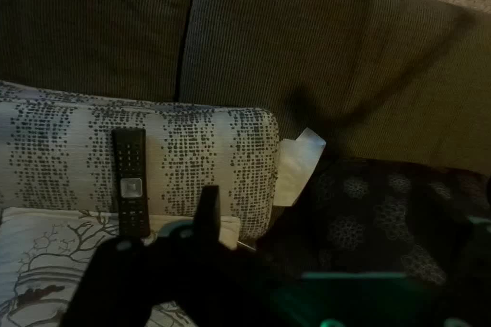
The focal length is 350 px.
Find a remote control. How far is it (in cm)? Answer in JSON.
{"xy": [132, 155], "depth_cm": 55.6}
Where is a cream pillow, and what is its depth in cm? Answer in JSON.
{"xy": [51, 226], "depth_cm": 58.9}
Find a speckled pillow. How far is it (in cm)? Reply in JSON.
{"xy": [199, 146], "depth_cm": 60.1}
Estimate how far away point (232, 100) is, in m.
0.73
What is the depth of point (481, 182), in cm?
86.4
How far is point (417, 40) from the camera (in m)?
0.74
